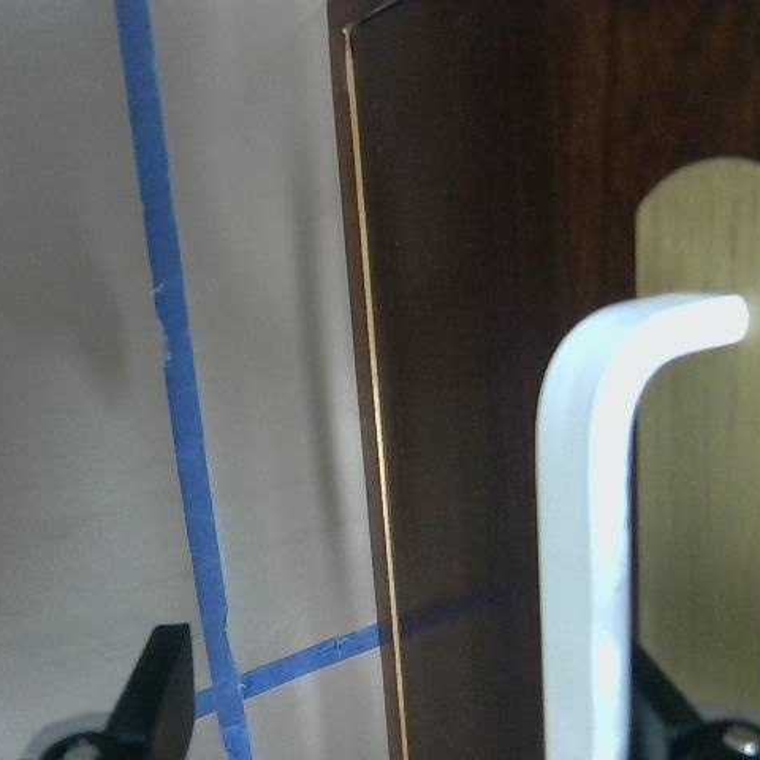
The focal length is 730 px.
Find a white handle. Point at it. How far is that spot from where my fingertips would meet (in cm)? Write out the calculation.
Where the fingertips would meet: at (381, 646), depth: about 16.0 cm
White handle: at (588, 524), depth: about 11.7 cm
Forward = object depth - fingertip depth = 11.7 - 16.0 = -4.3 cm
Right of the fingertips: about 3.0 cm
Down from the fingertips: about -3.5 cm
Distance = sqrt(forward^2 + right^2 + down^2) = sqrt((-4.3)^2 + 3.0^2 + (-3.5)^2) = 6.3 cm
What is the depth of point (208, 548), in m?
0.255
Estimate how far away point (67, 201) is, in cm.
21.9
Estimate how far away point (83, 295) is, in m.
0.225
